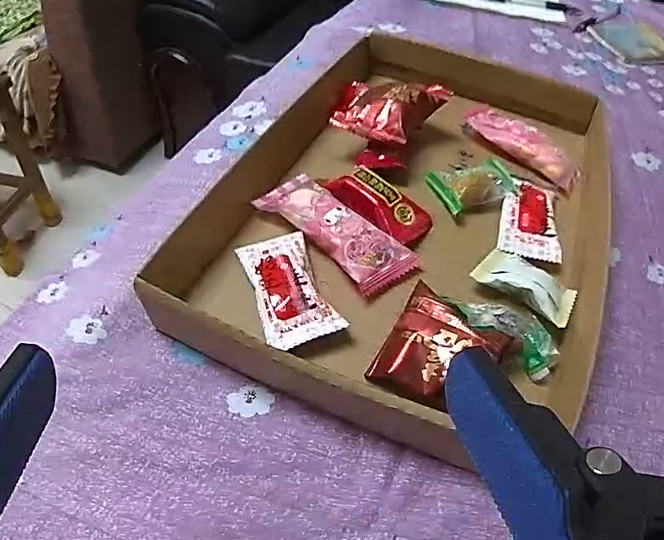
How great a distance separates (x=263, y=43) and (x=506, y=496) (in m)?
1.343

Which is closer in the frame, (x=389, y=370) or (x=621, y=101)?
(x=389, y=370)

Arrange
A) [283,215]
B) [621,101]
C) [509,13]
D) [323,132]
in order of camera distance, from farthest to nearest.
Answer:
[509,13] → [621,101] → [323,132] → [283,215]

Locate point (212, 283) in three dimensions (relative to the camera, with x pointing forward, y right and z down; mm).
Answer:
(276, -64, 8)

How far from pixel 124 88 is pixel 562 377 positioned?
4.691ft

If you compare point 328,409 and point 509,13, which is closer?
point 328,409

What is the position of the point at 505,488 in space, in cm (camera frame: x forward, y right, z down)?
(8.9, 3.4, 4.1)

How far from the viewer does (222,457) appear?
8.39 inches

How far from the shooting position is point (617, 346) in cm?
25.6

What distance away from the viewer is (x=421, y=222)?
30.1 centimetres

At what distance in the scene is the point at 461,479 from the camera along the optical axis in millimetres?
211

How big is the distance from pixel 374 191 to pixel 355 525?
18.1cm

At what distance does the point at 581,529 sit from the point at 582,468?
1.5 cm

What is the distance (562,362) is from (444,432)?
0.280ft

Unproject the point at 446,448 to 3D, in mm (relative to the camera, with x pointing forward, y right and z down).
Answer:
(205, 48, 74)

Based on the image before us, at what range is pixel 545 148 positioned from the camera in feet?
1.098

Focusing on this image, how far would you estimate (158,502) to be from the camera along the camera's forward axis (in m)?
0.195

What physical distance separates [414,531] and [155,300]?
0.496ft

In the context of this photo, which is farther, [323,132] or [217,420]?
[323,132]

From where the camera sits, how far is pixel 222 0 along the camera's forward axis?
47.14 inches

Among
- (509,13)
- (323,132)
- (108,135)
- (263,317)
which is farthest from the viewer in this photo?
(108,135)

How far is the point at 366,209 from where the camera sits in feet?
0.975

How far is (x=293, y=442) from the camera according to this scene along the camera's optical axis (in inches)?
8.71
